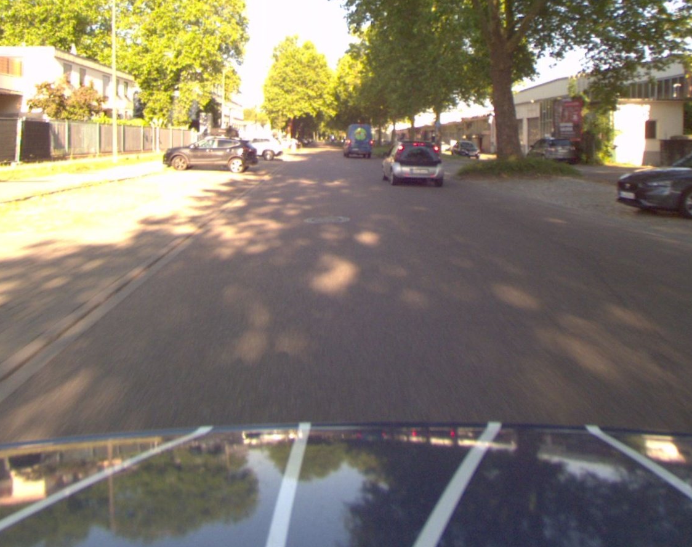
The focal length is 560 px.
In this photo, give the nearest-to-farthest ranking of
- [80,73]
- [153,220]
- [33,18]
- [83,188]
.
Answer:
1. [153,220]
2. [83,188]
3. [80,73]
4. [33,18]

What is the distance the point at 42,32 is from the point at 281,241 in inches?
2041

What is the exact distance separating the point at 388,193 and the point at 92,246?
28.6ft

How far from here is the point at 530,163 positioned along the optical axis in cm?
2198

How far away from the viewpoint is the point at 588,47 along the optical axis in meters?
25.1

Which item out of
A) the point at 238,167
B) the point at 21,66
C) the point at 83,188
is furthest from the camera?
the point at 21,66

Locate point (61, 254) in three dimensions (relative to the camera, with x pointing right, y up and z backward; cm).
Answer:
(-402, 25, -774)

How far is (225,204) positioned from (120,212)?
10.1 feet

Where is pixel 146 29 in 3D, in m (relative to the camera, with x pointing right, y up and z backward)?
(-19.53, 23.32, -49.57)

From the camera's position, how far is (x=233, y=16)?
51277mm

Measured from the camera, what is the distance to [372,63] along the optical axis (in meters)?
47.0

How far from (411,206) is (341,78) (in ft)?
223

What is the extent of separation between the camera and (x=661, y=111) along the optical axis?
3206 cm

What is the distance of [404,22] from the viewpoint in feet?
59.5

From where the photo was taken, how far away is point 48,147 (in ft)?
81.7

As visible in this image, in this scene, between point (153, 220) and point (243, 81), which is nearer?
point (153, 220)

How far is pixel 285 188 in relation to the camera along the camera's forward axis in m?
18.7

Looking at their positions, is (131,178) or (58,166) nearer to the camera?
(131,178)

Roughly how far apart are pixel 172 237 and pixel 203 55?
46.0m

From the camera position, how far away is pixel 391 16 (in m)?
22.5

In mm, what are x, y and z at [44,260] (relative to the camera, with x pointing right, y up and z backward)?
(-4094, 171, -7432)

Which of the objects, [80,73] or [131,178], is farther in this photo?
[80,73]

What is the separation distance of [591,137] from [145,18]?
1638 inches
